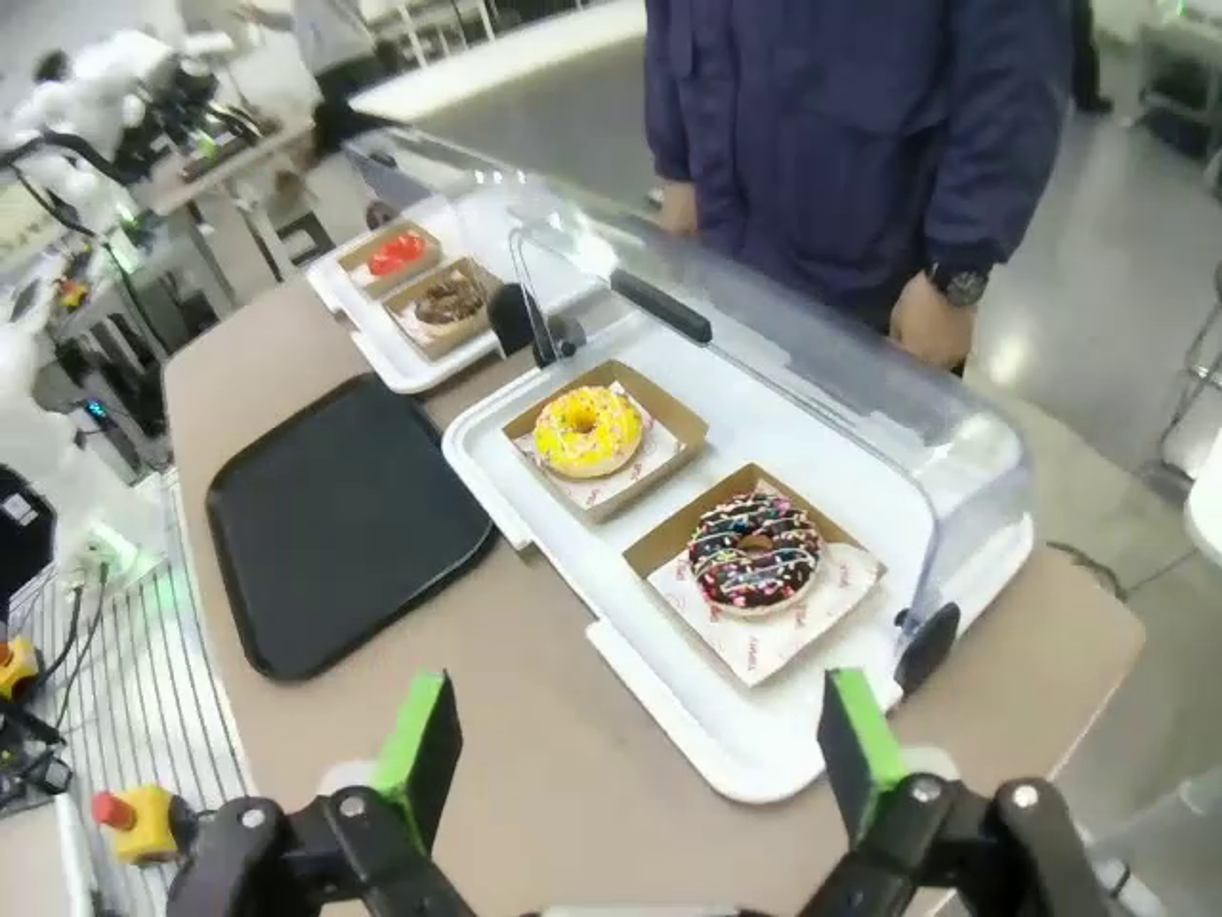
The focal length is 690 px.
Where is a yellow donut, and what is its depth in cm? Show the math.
Location: (587, 430)
Endpoints: (535, 432), (642, 432)
Apparent size = 642 - 535 = 107 px
Real size ≈ 9.3 cm
Depth = focal length * real size / apparent size = 690 * 9.3 / 107 = 60.0 cm
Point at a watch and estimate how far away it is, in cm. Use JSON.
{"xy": [961, 285], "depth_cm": 60.8}
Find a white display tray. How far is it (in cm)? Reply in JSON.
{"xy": [749, 736], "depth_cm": 41.1}
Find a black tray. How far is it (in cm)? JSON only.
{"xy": [340, 516], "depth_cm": 63.4}
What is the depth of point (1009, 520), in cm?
39.5
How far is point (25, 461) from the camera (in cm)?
66.9
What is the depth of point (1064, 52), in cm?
41.7
